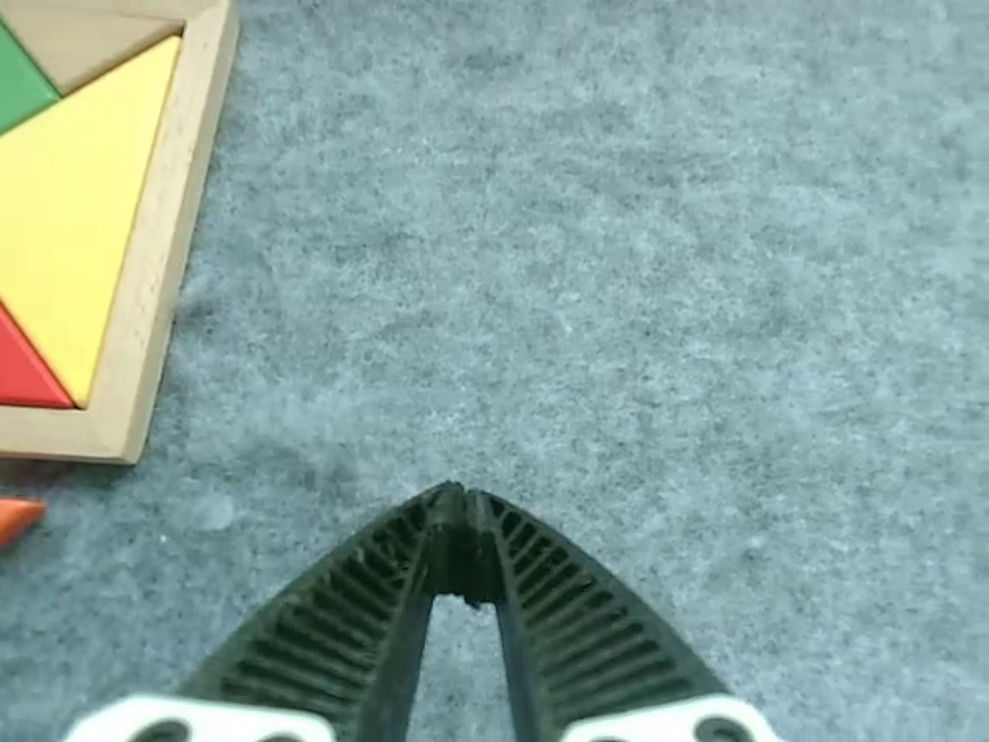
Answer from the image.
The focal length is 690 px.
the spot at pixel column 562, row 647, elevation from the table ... 5.9 cm
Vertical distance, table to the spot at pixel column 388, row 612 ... 5.3 cm
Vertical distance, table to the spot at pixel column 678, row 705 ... 6.7 cm
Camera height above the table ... 15.3 cm
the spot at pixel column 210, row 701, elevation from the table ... 6.8 cm
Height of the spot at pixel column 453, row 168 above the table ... 0.0 cm
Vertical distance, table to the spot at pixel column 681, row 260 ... 0.0 cm
